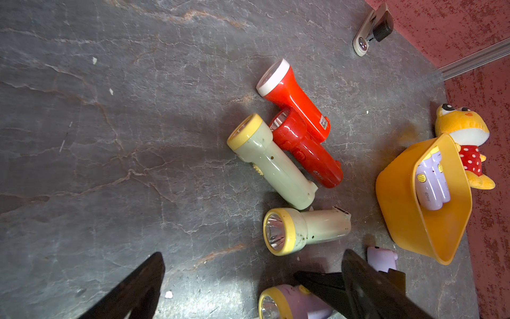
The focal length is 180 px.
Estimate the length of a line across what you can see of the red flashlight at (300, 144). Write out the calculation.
True size ≈ 12.0 cm
Opposite edges: (276, 115), (335, 186)
Size in the image = √((335 - 276)² + (186 - 115)²) = 92 px
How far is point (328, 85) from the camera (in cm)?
31.9
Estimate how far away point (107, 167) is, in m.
0.16
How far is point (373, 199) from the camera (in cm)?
33.0
